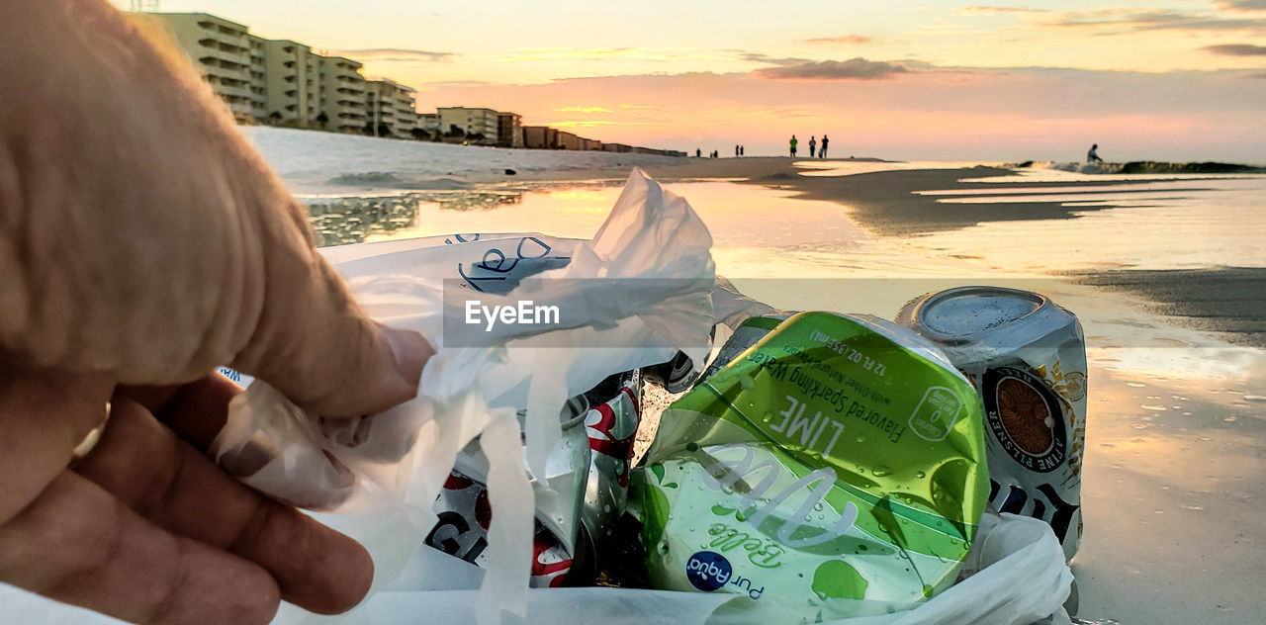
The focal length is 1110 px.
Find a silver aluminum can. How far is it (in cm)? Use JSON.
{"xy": [1018, 393], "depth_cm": 40.5}
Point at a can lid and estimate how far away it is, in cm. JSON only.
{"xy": [975, 311], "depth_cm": 43.5}
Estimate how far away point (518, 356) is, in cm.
29.6
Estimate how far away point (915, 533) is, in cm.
35.1
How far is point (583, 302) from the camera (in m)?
0.292
